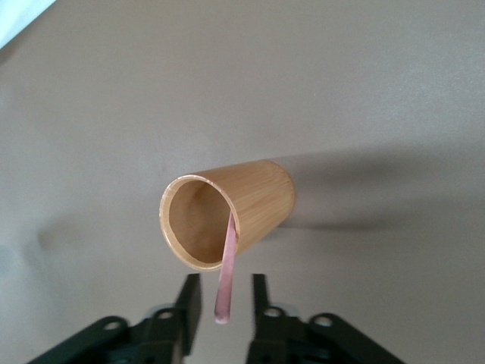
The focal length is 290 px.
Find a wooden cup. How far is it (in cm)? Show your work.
Location: (256, 189)
Endpoints: (201, 171), (252, 243)
Size in the image = sqrt((252 - 201)**2 + (243 - 171)**2) = 88 px
Real size ~ 7.5 cm
Depth = focal length * real size / size in the image = 290 * 7.5 / 88 = 24.7 cm
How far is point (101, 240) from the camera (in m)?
0.523
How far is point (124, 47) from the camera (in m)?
0.422
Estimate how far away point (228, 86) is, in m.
0.348
